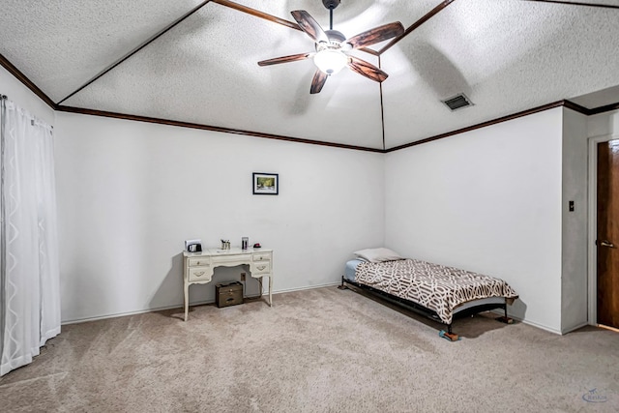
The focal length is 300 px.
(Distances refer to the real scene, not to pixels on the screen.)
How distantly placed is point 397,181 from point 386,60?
8.38ft

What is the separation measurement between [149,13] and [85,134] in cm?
201

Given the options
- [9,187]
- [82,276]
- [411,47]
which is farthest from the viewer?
[82,276]

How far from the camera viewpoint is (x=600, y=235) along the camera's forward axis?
10.9 ft

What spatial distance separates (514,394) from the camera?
2.11m

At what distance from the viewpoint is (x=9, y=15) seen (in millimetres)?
1927

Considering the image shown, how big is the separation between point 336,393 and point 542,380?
1589 mm

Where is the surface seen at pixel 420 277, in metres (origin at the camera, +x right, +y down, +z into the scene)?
(1.32, 0.84, 3.55)

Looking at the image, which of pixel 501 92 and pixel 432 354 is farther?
pixel 501 92

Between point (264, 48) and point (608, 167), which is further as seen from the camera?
point (608, 167)

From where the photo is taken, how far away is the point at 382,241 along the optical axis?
18.1 feet

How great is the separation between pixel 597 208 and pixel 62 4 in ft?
17.0

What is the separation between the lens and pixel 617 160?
3170mm

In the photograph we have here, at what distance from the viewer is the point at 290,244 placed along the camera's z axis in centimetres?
466

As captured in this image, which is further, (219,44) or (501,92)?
(501,92)

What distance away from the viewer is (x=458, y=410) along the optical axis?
1.94 meters

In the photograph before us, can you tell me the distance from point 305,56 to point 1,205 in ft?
8.49

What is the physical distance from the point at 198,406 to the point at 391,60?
3.41 meters

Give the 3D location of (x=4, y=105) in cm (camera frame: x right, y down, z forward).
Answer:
(-236, -78, 230)

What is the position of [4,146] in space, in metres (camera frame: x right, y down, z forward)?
(-2.36, -0.46, 2.31)

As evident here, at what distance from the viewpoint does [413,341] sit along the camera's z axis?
2924 millimetres

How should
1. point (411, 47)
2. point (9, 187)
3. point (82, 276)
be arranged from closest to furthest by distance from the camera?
point (9, 187), point (411, 47), point (82, 276)

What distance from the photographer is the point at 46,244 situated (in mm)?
2832
